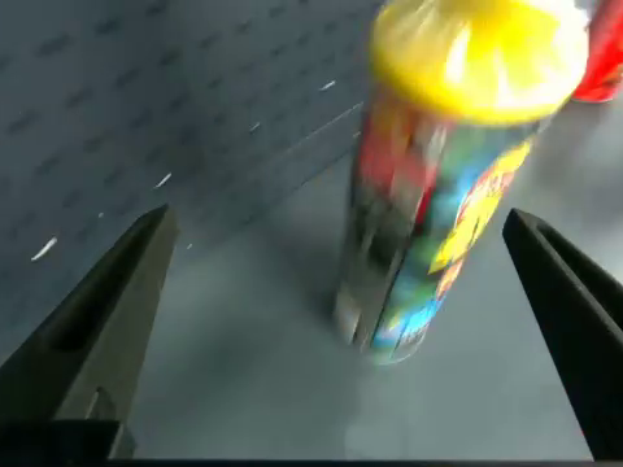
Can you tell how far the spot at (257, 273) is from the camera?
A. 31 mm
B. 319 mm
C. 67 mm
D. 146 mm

B

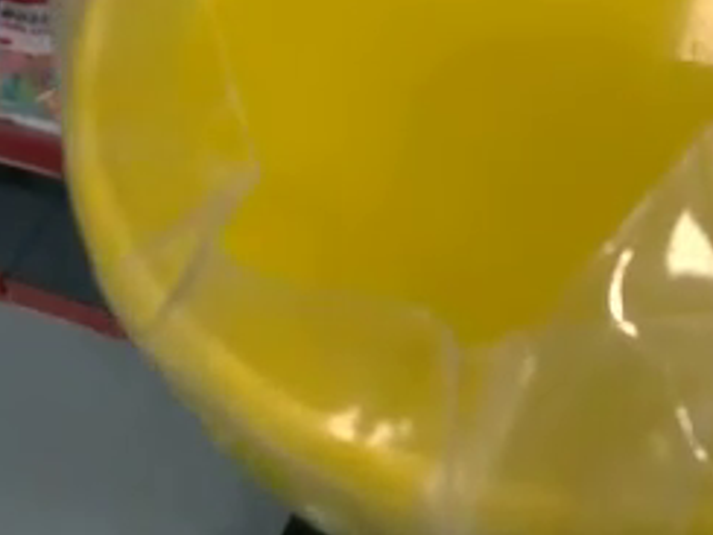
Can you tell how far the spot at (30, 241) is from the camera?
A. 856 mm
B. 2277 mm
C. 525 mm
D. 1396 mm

D

